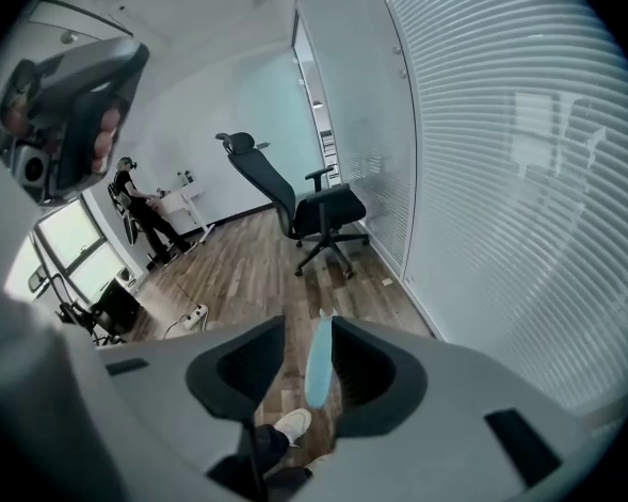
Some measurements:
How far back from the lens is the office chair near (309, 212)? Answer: It's 1095 mm away.
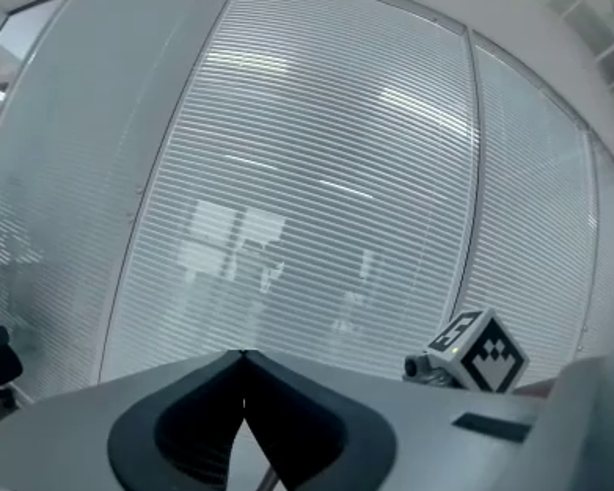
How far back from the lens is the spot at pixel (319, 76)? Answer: It's 758 mm away.
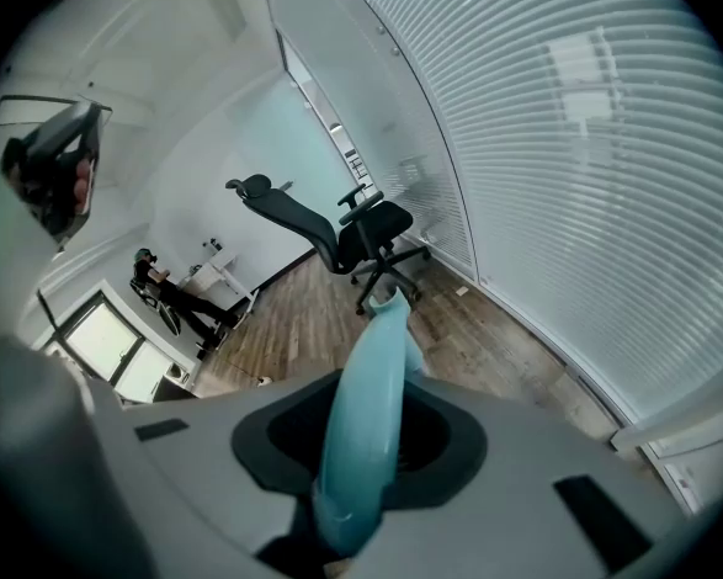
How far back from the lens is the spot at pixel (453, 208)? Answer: It's 751 mm away.
